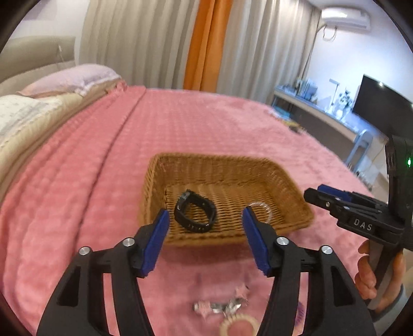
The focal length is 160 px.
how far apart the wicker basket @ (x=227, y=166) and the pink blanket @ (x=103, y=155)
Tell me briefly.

Looks like 302 millimetres.

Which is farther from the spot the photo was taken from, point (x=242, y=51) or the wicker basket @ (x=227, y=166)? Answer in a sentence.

Point (x=242, y=51) is the farther one.

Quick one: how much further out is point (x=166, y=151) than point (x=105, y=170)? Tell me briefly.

Roughly 102 millimetres farther from the camera.

